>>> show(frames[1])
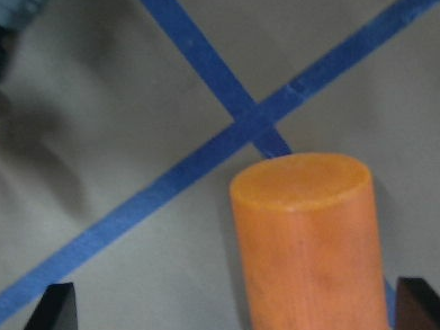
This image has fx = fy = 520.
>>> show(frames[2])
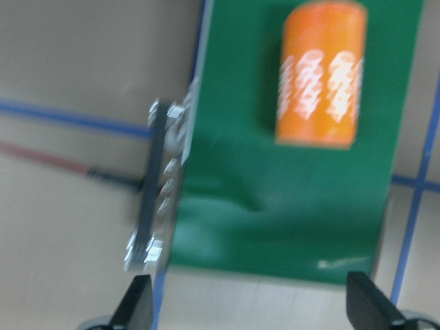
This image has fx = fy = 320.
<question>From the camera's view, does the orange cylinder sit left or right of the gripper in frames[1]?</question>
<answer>Right</answer>
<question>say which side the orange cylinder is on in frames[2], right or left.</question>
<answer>Right</answer>
